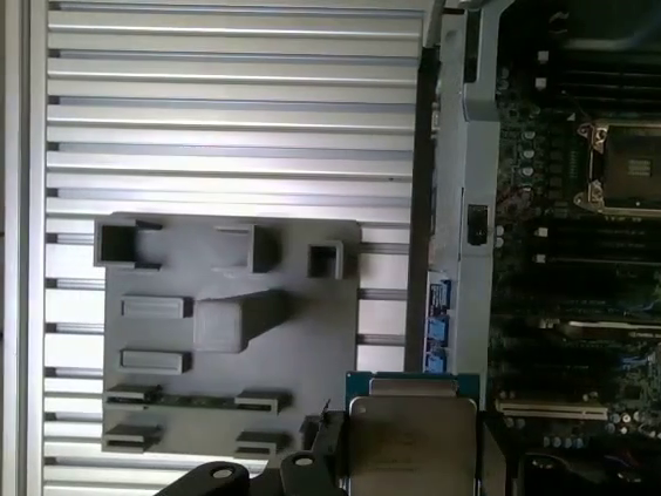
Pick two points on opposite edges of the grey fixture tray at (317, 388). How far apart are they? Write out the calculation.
Actual size ≈ 21.5 cm
Opposite edges: (106, 333), (354, 341)
Size in pixels = √((354 - 106)² + (341 - 333)²) = 248 px
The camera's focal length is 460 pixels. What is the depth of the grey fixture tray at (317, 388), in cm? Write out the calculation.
Depth = focal length × actual size / size in pixels = 460 × 21.5 / 248 = 39.9 cm
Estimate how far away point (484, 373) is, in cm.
22.9
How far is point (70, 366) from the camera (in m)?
0.407
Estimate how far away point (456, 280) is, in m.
0.231
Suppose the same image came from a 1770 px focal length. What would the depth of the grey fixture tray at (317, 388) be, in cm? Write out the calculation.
Depth = focal length × actual size / size in pixels = 1770 × 21.5 / 248 = 153.4 cm
